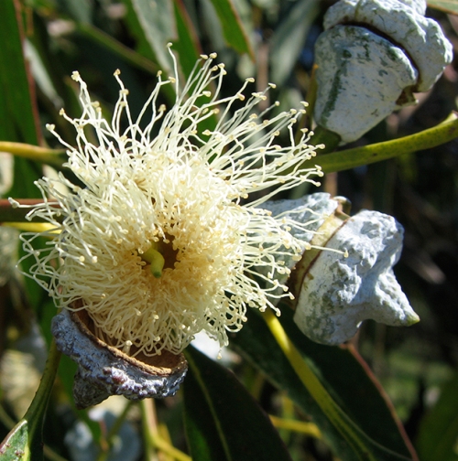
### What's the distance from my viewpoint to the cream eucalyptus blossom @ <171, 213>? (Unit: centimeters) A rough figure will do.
14 cm

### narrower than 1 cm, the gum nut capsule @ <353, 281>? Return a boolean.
false

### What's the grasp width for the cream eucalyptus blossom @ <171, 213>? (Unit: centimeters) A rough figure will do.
4 cm

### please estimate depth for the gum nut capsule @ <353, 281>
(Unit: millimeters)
133 mm

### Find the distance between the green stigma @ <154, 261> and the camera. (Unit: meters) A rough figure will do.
0.13 m

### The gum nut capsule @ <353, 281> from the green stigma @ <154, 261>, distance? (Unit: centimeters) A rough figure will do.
3 cm

